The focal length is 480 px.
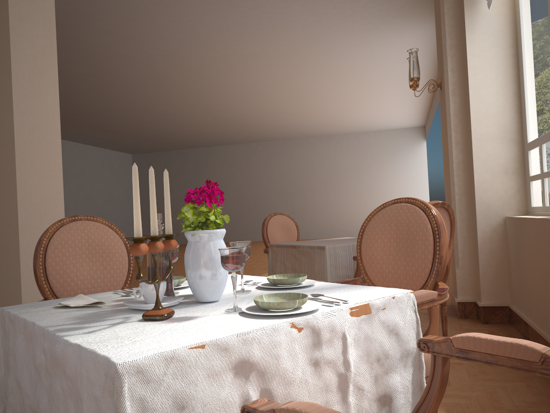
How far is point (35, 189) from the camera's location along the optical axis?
4842 mm

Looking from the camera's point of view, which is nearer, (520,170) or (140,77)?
(520,170)

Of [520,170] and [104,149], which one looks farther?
[104,149]

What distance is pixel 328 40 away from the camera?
8.52 metres

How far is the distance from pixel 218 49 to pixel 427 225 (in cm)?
774

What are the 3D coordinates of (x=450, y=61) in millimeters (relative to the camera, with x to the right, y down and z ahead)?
(1402, -1208, 3808)

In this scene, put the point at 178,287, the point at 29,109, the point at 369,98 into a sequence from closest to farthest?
the point at 178,287 → the point at 29,109 → the point at 369,98

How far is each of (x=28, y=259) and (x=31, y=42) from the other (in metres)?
2.22

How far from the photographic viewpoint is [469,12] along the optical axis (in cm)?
360

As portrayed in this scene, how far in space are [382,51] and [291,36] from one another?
208 centimetres

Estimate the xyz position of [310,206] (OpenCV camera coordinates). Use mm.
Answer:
(1383, -239, 18728)

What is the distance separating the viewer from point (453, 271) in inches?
157

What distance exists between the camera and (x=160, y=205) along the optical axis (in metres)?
20.4

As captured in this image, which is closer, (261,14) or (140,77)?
(261,14)

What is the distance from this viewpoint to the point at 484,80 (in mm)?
3575

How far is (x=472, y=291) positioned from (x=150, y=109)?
36.0 feet

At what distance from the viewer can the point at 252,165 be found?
1936 cm

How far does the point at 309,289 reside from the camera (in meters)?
1.30

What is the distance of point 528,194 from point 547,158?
501mm

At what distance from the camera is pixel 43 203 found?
495 cm

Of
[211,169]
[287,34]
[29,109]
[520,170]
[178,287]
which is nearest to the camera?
[178,287]

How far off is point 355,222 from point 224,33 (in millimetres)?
11589

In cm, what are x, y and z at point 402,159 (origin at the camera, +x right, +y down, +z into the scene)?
(478, -196, 1783)
